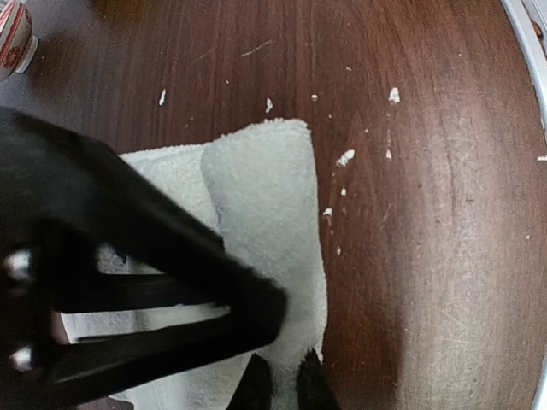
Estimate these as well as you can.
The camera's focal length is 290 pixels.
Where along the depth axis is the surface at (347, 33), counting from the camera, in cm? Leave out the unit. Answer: 10.9
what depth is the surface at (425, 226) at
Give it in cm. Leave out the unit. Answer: 9.8
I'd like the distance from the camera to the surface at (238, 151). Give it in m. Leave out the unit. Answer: 0.078
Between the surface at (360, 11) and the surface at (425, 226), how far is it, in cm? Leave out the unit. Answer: 10.1
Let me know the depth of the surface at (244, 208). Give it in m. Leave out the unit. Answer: 0.078
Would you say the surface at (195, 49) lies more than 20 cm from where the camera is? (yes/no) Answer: no
